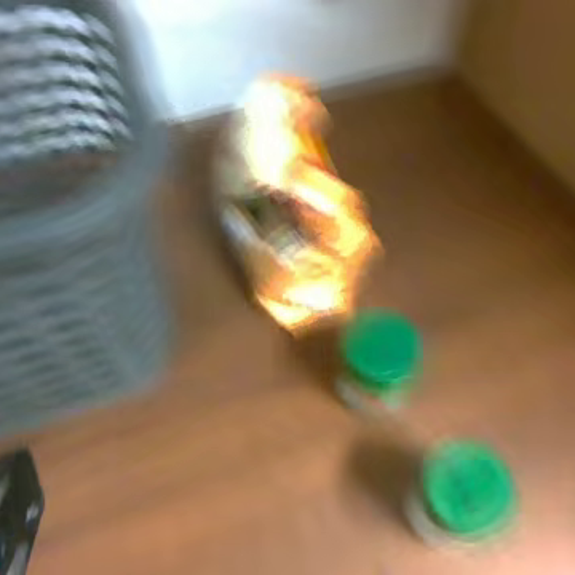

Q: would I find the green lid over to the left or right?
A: right
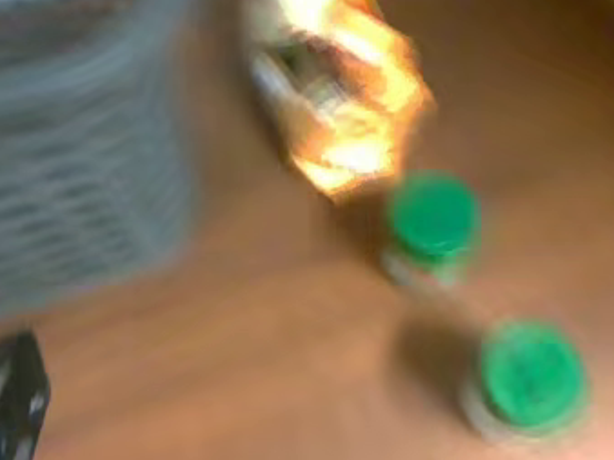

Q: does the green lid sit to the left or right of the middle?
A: right
